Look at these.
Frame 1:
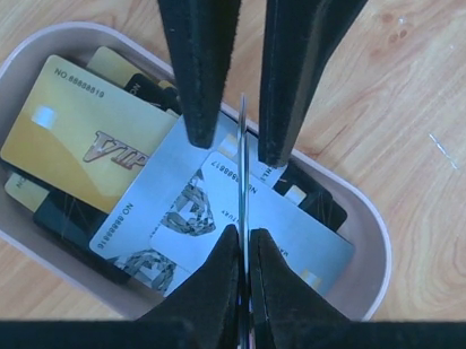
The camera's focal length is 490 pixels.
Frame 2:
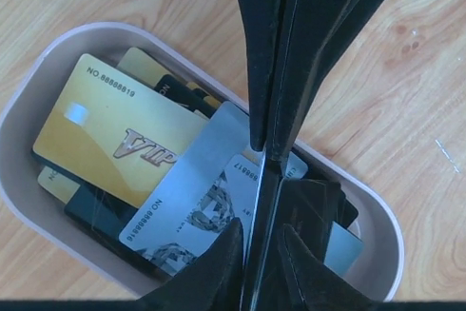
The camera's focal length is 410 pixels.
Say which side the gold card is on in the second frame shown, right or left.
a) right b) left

b

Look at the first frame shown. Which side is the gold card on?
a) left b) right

a

